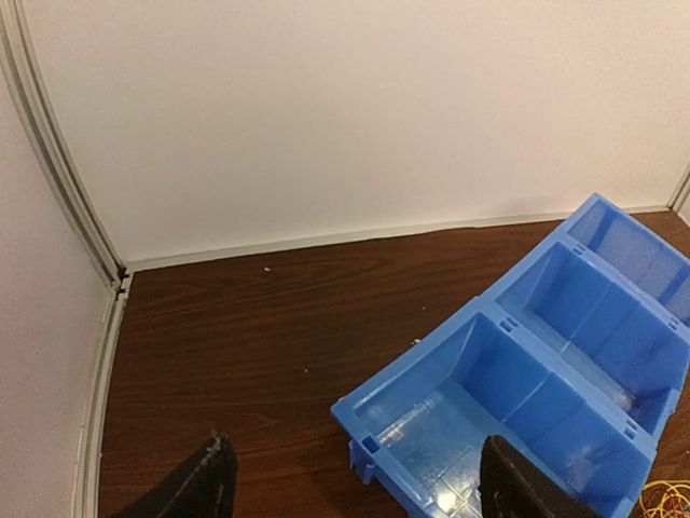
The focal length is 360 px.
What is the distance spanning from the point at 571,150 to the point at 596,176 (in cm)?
10.5

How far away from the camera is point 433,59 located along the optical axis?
37.6 cm

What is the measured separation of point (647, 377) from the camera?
306mm

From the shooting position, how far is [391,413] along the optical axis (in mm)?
295

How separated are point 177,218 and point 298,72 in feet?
0.835

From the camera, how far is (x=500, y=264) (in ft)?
1.586

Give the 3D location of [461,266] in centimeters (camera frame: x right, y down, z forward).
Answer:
(14.6, -0.5, 47.9)

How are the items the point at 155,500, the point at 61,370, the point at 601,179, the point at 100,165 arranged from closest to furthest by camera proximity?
1. the point at 155,500
2. the point at 61,370
3. the point at 100,165
4. the point at 601,179

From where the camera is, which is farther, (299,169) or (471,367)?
(299,169)

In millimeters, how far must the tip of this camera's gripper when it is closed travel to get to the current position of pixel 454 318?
198

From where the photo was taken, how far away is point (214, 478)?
78 mm

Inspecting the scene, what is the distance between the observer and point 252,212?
482mm

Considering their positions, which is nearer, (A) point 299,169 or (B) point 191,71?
(B) point 191,71

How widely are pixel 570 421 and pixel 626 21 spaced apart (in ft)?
1.798

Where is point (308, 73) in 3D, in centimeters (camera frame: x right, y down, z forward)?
(-5.1, -21.8, 36.4)

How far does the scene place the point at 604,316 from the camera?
1.101ft

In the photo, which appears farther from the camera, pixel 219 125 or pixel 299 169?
pixel 299 169

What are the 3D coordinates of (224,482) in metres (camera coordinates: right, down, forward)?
(-0.036, 0.059, 0.085)

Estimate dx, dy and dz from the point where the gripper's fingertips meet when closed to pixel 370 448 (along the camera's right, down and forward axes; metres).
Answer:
(0.009, 0.061, 0.120)

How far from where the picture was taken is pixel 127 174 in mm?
393

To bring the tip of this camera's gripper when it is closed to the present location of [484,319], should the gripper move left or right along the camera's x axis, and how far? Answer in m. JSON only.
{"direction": "right", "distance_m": 0.104}

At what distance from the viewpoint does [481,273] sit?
18.53 inches

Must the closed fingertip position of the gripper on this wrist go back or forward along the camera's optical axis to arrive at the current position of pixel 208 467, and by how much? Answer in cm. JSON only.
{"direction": "back", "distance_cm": 1.8}

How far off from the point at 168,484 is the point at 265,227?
1.516 feet

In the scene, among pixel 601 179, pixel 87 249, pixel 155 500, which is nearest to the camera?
pixel 155 500

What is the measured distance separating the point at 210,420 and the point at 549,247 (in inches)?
15.29

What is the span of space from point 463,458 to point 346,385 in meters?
0.137
